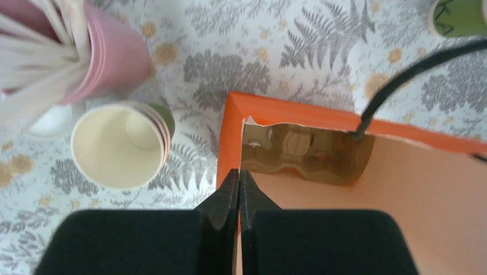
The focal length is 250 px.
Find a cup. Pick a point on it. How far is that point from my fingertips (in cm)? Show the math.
Where the fingertips would meet: pixel (241, 171), depth ~ 14.9 cm
Cup: pixel (119, 143), depth ~ 31.6 cm
Ahead = object depth - fingertip depth = 31.6 - 14.9 = 16.7 cm
Right of the fingertips ~ -15.9 cm
Down from the fingertips ~ -1.4 cm
Straight-line distance = sqrt(ahead**2 + right**2 + down**2) = sqrt(16.7**2 + (-15.9)**2 + (-1.4)**2) = 23.1 cm
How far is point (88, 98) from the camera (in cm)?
24.4
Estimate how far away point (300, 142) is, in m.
0.380
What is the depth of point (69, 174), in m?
0.386
